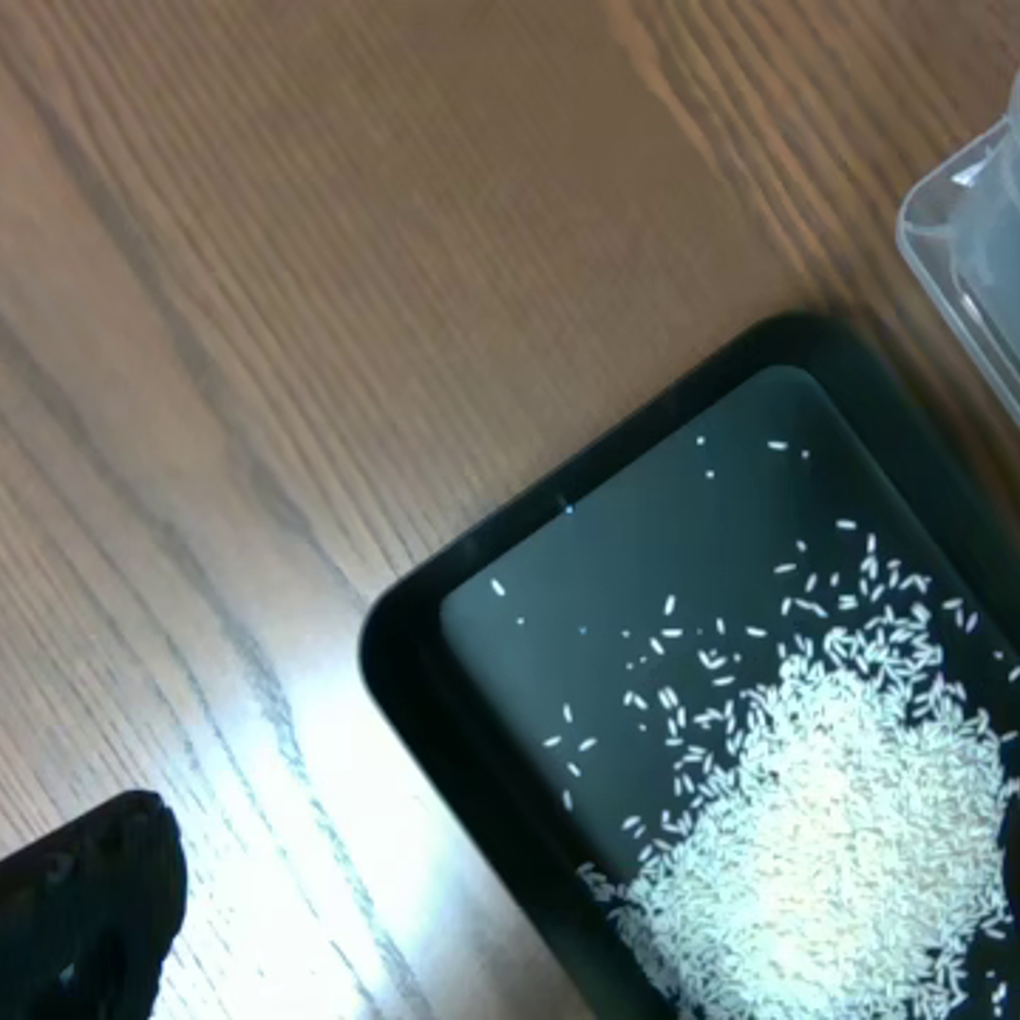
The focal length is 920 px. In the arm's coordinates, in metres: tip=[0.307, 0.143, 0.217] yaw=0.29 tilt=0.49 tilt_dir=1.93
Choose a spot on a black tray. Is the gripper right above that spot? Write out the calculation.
Black tray: at (511, 633)
Going straight down, the gripper lands at: (603, 626)
Gap right in the picture ≈ -0.032 m
Gap up in the picture ≈ -0.003 m
Picture right, in the arm's axes = (cos(yaw), sin(yaw)) = (cos(0.29), sin(0.29)) = (0.958, 0.286)
Picture up, in the arm's axes = (-sin(yaw), cos(yaw)) = (-0.286, 0.958)
Move = gap right × picture right + gap up × picture up = -0.032 × (0.958, 0.286) + (-0.003) × (-0.286, 0.958) = (-0.030, -0.012) m
Goal = tip + move = (0.307, 0.143) + (-0.030, -0.012) = (0.277, 0.131) m
Length of the move = √((-0.030)² + (-0.012)²) = 0.032 m
Lined up (within 0.02 m)? 0.032 ≥ 0.02, so no
